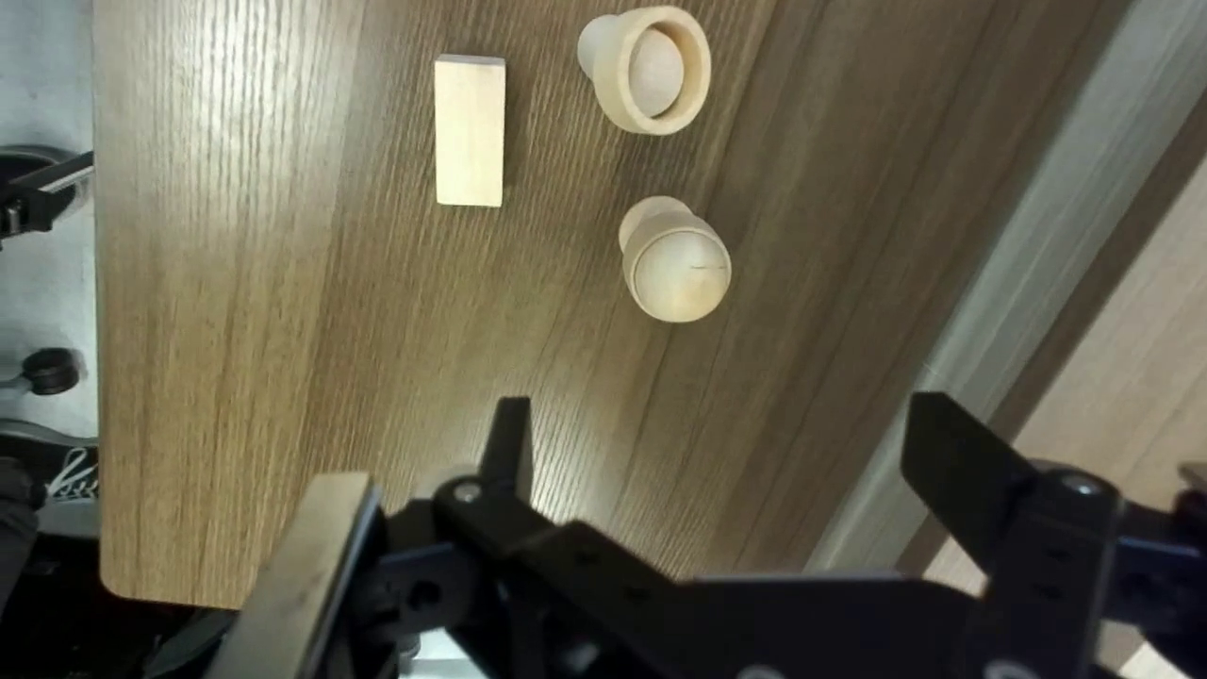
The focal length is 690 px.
the block at pixel (471,76) measured width - 2.9cm
